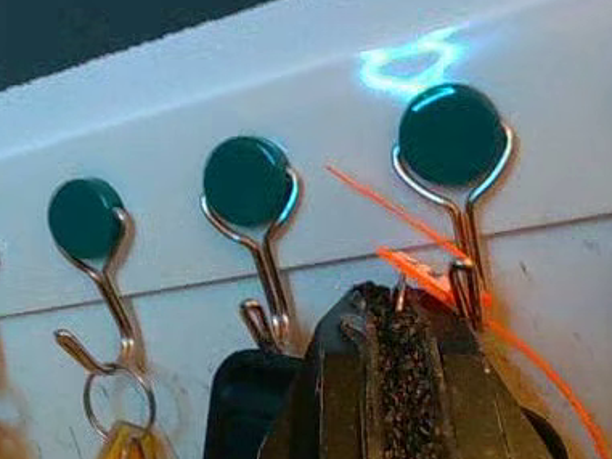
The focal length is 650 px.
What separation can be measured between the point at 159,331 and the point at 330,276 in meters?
0.046

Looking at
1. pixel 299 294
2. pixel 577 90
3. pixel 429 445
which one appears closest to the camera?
pixel 429 445

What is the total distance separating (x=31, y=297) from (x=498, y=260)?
4.50 inches

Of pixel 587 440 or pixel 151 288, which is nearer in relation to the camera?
pixel 587 440

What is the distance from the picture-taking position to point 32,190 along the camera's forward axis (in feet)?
0.517

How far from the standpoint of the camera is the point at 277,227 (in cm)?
13.1

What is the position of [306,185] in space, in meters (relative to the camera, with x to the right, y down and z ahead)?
(0.000, -0.009, 0.129)

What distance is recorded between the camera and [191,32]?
13.7 cm

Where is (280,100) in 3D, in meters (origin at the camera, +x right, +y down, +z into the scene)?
(-0.005, -0.025, 0.128)

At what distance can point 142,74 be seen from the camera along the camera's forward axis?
143 millimetres

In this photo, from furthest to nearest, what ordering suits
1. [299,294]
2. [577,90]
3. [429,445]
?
[299,294], [577,90], [429,445]

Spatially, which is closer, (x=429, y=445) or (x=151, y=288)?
(x=429, y=445)

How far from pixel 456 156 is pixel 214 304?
0.206 feet

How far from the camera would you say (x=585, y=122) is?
0.108 m

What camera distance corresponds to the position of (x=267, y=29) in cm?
13.0

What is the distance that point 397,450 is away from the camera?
72mm

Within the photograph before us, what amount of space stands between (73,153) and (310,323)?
0.224ft

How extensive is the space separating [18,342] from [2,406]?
2.1cm

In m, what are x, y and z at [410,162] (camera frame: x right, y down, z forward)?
(0.019, -0.012, 0.117)

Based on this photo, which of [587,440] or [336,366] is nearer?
[336,366]

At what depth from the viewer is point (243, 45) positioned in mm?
132

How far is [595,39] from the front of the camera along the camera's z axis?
0.106 meters

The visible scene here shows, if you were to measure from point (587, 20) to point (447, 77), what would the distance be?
0.080 feet
